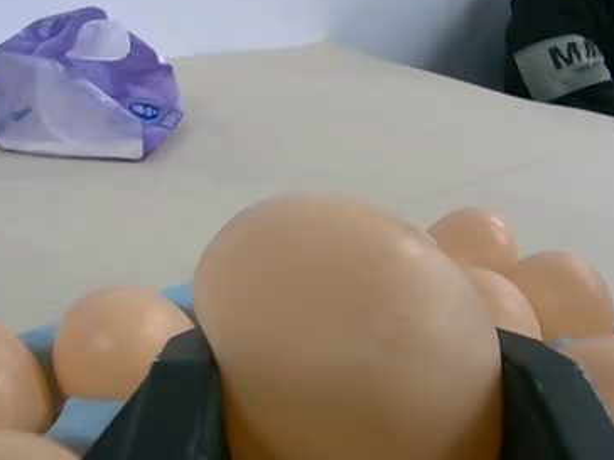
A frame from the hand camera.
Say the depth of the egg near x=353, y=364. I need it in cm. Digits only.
7.4
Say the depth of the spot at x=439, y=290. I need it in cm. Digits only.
8.1
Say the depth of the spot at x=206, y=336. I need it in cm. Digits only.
8.6
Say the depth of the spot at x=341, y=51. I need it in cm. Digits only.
88.1
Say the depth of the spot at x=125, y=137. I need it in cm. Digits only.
43.4
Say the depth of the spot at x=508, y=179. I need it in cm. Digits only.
50.3
